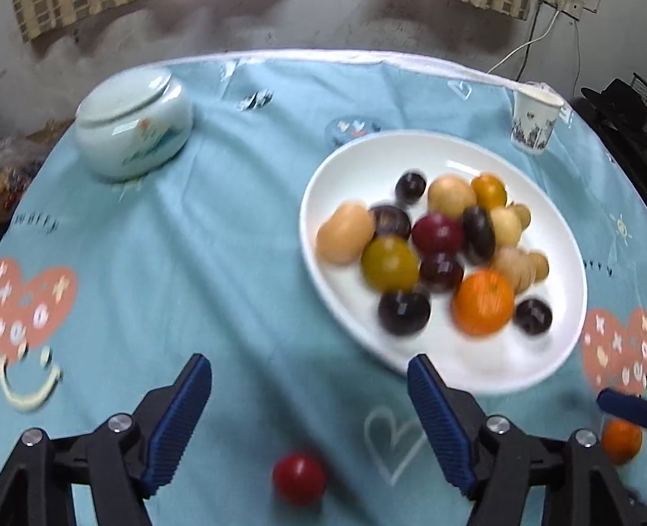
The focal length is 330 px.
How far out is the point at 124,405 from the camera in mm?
178

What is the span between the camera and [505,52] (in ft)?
2.699

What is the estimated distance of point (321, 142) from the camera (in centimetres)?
33.3

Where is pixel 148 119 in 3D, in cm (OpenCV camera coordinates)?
(-16.1, -13.5, 25.4)

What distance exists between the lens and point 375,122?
36.4cm

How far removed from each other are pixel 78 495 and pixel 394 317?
0.250 m

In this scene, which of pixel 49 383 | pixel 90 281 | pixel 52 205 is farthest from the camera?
pixel 52 205

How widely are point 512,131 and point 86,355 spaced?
53.8 cm

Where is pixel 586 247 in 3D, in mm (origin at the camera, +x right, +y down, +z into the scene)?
(295, -19, 284)

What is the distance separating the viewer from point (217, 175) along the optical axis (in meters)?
0.298

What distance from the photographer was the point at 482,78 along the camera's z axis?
465 millimetres

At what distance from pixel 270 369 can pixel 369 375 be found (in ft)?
0.211

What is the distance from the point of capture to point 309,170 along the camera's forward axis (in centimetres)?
30.7

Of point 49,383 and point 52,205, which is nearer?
point 49,383

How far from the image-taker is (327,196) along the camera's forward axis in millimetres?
264

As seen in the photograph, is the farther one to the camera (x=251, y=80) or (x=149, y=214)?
(x=251, y=80)

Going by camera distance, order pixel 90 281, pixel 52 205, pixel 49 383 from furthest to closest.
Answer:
1. pixel 52 205
2. pixel 90 281
3. pixel 49 383

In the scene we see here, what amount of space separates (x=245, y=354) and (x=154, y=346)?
67mm

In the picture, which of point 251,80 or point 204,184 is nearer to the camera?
point 204,184

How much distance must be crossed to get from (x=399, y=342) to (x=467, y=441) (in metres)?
0.145

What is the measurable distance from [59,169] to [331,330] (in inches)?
14.36

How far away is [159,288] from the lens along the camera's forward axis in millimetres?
228

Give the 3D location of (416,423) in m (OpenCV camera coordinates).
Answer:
(0.061, 0.103, 0.189)
